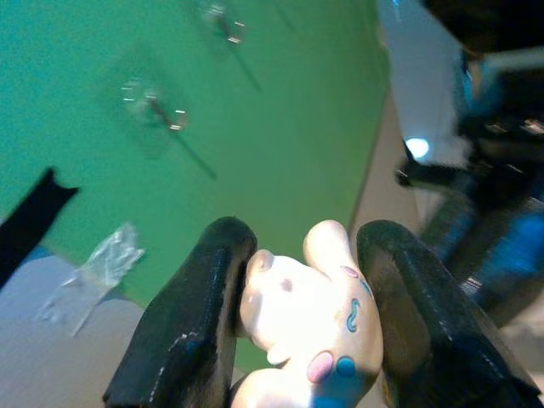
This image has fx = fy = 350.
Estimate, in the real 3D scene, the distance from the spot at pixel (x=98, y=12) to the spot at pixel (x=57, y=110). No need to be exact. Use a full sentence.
The spot at pixel (x=57, y=110) lies at a distance from the spot at pixel (x=98, y=12) of about 0.07 m.

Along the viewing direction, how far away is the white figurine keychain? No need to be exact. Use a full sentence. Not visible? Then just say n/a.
Relative to the camera, the white figurine keychain sits at a depth of 0.07 m.

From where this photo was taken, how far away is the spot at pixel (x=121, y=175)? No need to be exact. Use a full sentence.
The z-distance from the camera to the spot at pixel (x=121, y=175) is 0.22 m.

